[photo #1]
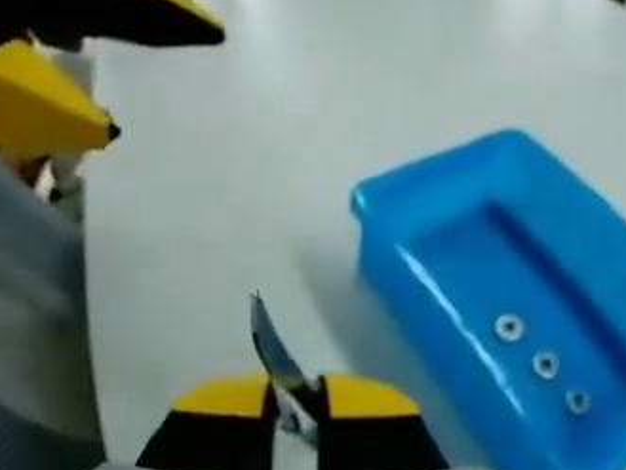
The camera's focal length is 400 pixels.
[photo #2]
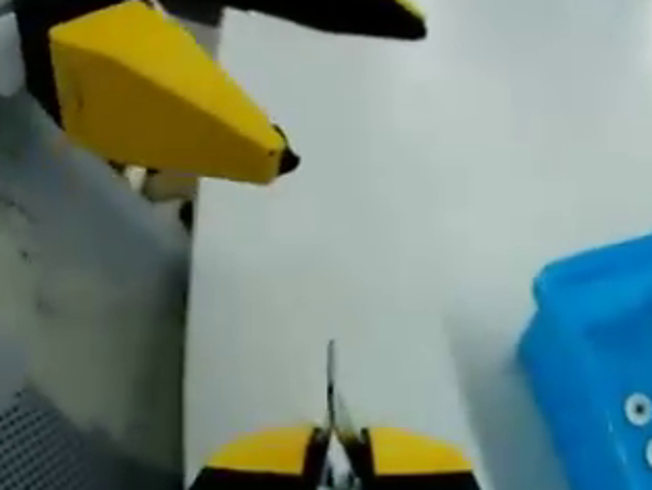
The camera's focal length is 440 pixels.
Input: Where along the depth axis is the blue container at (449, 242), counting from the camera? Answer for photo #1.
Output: 8.9 inches
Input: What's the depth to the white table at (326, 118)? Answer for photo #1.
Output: 12.3 inches
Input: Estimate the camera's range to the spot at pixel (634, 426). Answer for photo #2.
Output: 5.9 inches
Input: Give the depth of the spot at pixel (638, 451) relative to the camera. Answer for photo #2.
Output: 5.6 inches
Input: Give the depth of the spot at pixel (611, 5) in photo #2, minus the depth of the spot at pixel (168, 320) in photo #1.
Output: 11.4 inches
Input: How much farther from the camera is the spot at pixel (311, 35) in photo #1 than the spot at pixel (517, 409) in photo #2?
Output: 10.3 inches
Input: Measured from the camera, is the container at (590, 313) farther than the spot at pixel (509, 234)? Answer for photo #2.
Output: no
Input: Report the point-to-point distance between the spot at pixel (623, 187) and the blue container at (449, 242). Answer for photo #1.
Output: 7.1 inches
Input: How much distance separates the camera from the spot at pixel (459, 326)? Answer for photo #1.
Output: 5.5 inches
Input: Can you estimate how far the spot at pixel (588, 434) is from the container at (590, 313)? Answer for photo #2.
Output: 2.7 inches
